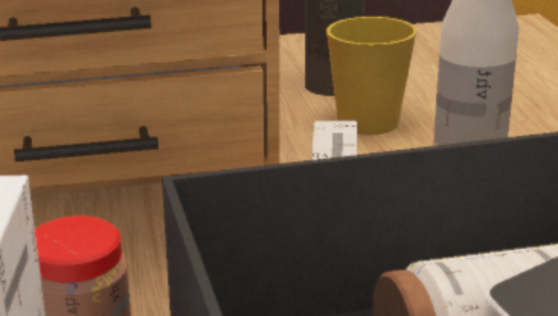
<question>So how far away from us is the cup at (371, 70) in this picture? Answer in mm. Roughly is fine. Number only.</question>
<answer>975</answer>
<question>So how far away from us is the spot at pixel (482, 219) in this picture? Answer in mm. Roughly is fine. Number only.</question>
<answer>723</answer>
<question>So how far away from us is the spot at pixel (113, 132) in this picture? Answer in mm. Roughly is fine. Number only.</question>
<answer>879</answer>
